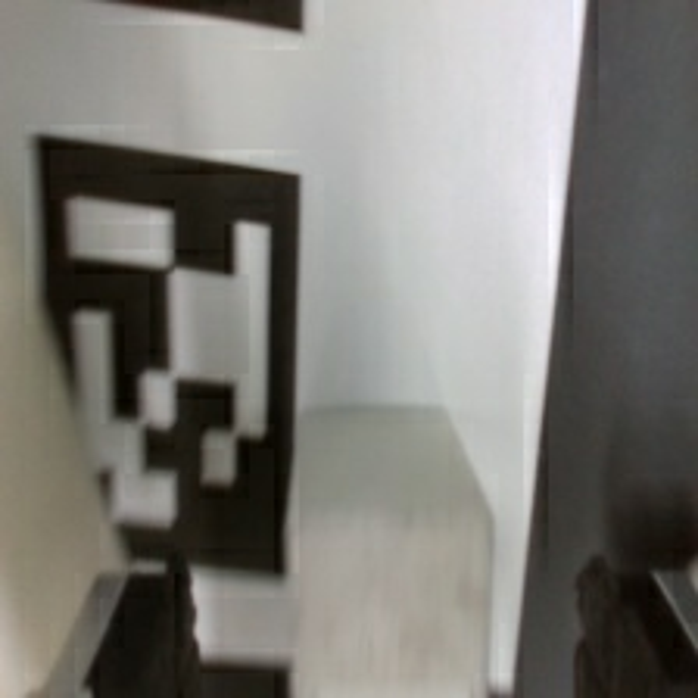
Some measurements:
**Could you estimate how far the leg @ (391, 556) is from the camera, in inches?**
The leg @ (391, 556) sits about 2.9 in away.

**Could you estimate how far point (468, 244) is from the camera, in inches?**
Point (468, 244) sits about 3.8 in away.

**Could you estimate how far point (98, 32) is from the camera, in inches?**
Point (98, 32) sits about 3.5 in away.

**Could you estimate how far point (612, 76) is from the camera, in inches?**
Point (612, 76) sits about 3.7 in away.

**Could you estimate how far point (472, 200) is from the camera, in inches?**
Point (472, 200) sits about 3.8 in away.

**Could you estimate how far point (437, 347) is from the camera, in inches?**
Point (437, 347) sits about 3.9 in away.

